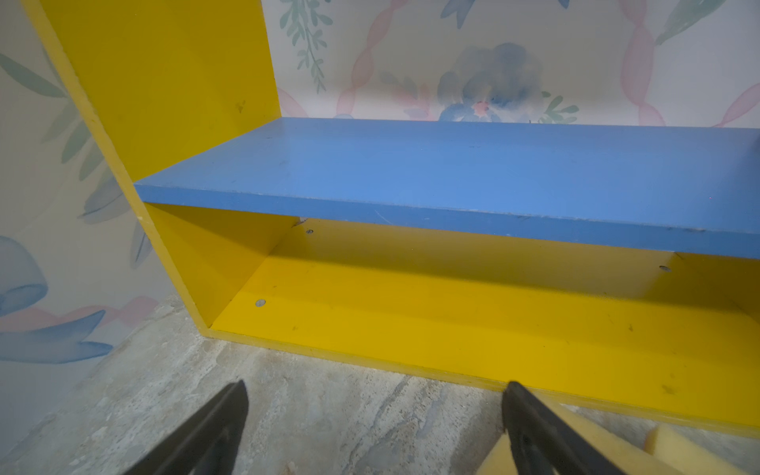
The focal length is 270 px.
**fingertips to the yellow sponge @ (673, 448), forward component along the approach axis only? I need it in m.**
~0.017 m.

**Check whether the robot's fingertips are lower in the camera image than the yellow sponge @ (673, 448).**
No.

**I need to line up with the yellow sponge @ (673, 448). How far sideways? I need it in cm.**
Right: 16.1 cm.

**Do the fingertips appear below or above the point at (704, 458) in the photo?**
Above.

